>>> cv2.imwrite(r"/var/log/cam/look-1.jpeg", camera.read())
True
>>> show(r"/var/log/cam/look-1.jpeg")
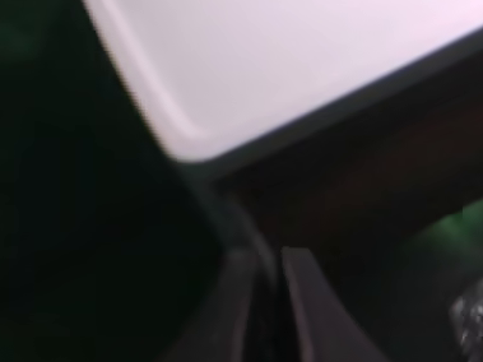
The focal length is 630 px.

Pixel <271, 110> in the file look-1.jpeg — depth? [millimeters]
293mm
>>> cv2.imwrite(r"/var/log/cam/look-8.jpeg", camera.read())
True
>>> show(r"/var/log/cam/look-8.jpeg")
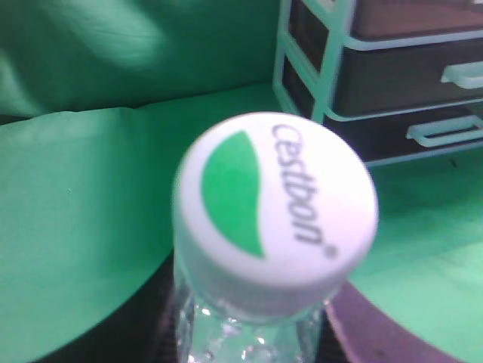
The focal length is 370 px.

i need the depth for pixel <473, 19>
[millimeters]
389mm
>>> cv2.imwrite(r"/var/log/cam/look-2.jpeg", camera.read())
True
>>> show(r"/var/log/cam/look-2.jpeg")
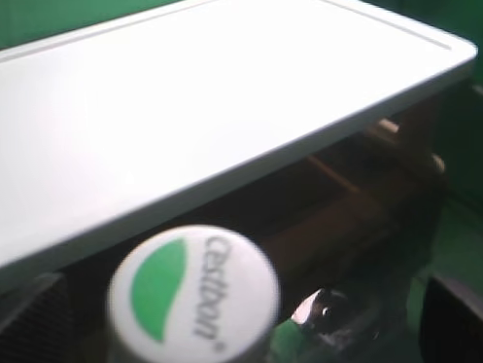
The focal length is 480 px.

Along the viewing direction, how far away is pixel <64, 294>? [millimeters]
117mm
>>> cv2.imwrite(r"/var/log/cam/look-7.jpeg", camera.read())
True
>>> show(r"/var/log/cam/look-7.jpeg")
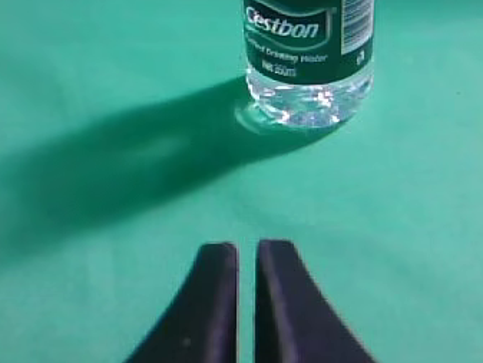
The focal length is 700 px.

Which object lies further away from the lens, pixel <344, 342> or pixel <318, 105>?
pixel <318, 105>
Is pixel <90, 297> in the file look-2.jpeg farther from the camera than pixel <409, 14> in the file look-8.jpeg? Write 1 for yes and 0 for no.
0
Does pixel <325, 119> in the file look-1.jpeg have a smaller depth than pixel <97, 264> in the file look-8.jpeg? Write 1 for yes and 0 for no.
1
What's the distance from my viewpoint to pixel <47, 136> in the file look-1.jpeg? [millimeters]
532mm
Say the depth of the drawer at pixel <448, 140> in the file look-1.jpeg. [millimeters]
368mm
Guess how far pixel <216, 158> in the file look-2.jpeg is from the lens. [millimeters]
256mm
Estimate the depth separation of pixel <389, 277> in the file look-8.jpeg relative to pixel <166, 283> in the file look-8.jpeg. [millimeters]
323mm
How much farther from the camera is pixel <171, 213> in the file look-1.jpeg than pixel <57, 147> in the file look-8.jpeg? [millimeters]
96mm
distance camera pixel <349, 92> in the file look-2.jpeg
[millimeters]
305mm
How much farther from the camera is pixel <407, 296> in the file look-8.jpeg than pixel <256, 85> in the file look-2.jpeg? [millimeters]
80mm
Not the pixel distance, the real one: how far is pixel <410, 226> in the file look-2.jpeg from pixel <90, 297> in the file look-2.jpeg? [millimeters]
272mm
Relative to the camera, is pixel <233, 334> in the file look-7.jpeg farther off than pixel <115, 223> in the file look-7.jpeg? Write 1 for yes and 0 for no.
0
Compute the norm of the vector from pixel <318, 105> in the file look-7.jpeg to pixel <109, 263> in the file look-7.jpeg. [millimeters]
112mm
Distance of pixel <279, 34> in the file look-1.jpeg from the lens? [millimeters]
322mm
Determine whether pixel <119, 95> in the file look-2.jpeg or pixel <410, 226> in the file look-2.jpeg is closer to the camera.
pixel <119, 95> in the file look-2.jpeg
